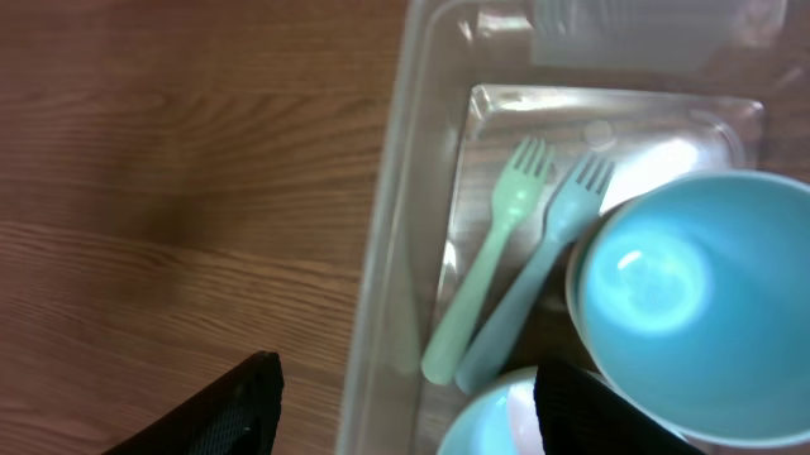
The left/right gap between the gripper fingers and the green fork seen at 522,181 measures 7.2cm right.
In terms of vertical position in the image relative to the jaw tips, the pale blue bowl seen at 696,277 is further up.
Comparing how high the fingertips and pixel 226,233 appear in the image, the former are lower.
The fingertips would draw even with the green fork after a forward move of 16.7cm.
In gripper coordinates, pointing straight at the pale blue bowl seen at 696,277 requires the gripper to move down.
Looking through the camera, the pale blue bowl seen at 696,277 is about 17.6cm away.
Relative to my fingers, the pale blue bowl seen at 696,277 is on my right.
